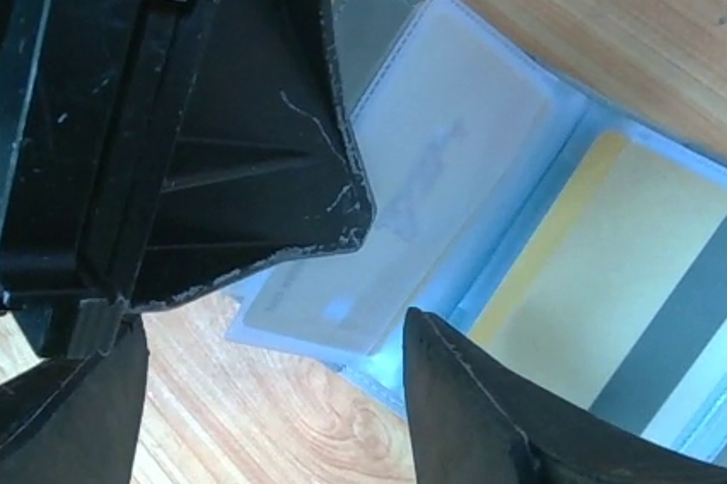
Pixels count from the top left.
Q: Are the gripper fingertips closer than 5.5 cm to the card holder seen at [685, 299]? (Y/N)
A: N.
